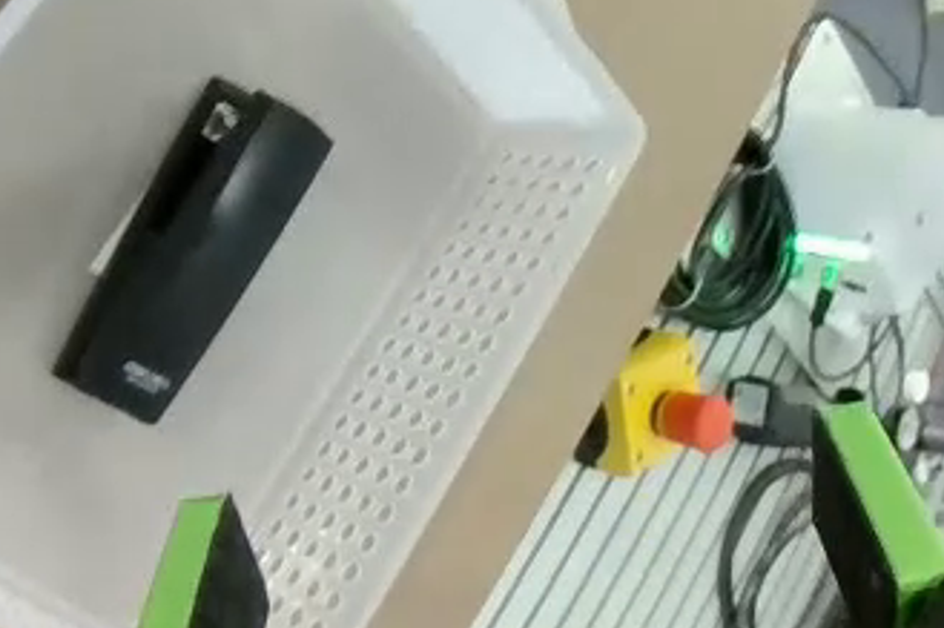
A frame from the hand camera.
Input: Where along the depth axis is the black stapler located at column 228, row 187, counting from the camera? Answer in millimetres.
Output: 318 mm
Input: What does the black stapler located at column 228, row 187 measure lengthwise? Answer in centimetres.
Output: 10.9 cm
